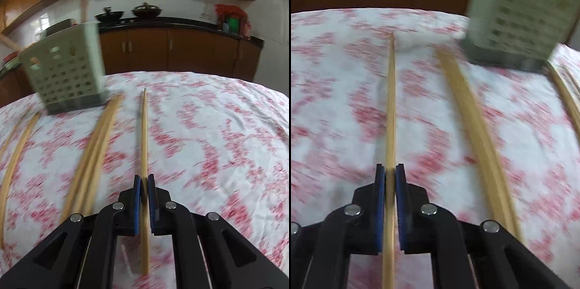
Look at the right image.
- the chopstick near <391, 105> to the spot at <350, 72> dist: 5.7 cm.
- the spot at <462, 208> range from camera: 12.5 cm.
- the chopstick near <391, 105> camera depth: 15.0 cm.
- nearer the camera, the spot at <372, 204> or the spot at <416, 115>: The spot at <372, 204>.
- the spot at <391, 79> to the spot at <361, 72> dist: 3.2 cm.
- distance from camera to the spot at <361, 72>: 16.7 cm.
